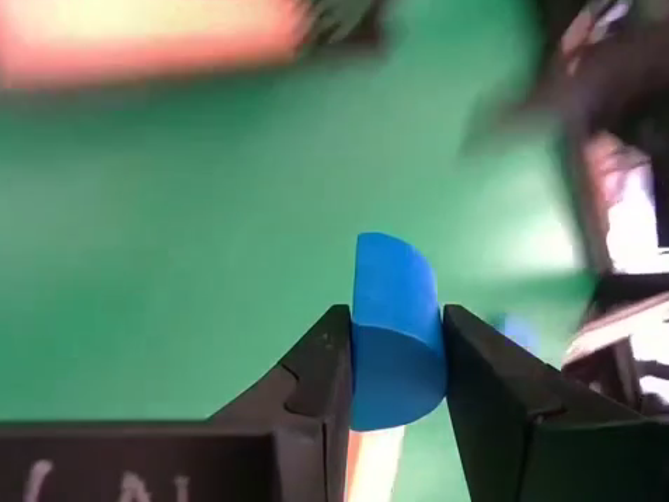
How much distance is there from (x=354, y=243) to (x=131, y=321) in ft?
0.391

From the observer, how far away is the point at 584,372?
1.616ft

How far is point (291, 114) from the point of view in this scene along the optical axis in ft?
0.708

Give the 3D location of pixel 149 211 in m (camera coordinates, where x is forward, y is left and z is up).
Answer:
(0.168, 0.067, 0.015)

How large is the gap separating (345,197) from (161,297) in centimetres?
10.9

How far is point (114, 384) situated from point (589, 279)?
492 millimetres

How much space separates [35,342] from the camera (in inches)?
5.55

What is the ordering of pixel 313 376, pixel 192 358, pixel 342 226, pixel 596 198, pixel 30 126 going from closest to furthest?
pixel 313 376 < pixel 30 126 < pixel 192 358 < pixel 342 226 < pixel 596 198

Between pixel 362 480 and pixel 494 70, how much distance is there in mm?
316

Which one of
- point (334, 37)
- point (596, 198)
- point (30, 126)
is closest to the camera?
point (30, 126)

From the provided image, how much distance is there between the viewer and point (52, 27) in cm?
14.4

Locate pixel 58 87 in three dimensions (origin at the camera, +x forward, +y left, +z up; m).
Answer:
(0.149, 0.089, 0.053)

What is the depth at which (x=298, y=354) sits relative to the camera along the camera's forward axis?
8.0 centimetres

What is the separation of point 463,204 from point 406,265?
0.233 m

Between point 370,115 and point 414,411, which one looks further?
point 370,115

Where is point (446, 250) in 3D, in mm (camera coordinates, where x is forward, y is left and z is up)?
(304, -76, 0)

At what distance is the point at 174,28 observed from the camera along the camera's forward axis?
17.1 cm

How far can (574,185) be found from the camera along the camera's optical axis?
0.475 meters

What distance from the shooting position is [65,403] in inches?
5.70

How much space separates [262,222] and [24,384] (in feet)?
0.339

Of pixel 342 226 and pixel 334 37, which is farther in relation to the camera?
pixel 342 226

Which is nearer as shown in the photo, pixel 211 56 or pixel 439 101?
pixel 211 56

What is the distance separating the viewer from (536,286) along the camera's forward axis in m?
0.397
